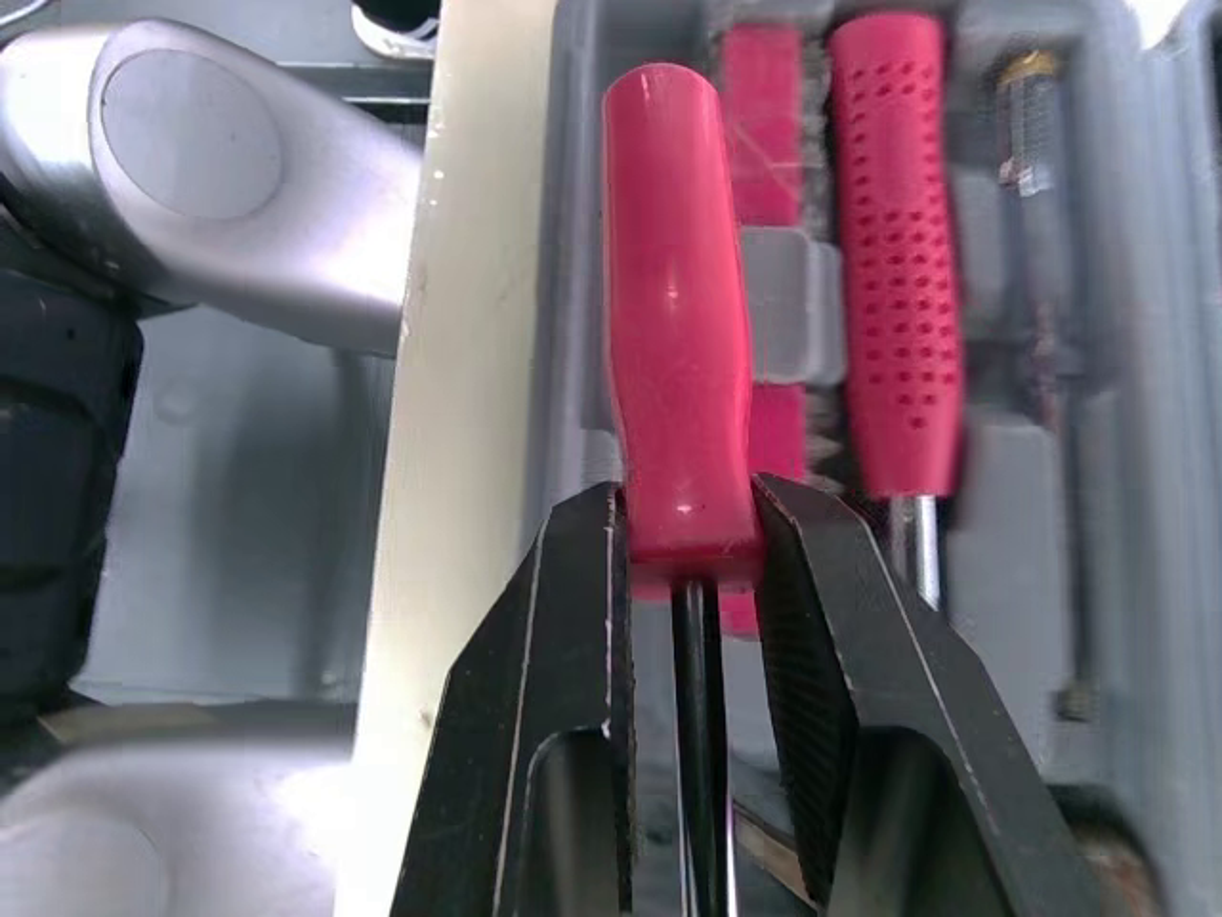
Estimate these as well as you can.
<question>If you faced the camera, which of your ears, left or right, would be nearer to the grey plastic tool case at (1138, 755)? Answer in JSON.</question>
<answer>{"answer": "left"}</answer>
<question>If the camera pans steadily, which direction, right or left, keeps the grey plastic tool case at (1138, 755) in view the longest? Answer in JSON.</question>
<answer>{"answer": "right"}</answer>
